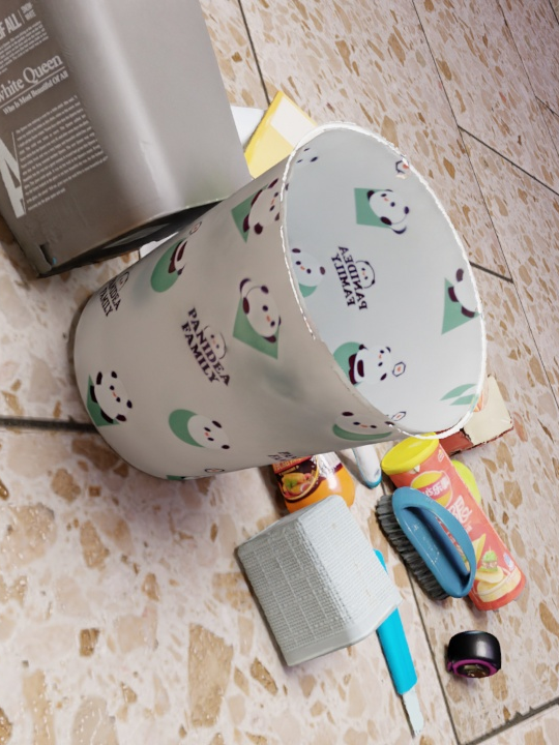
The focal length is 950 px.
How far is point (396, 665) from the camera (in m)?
0.928
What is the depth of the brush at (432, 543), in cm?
102.3
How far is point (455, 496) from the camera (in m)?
1.046
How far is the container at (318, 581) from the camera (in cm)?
82.0
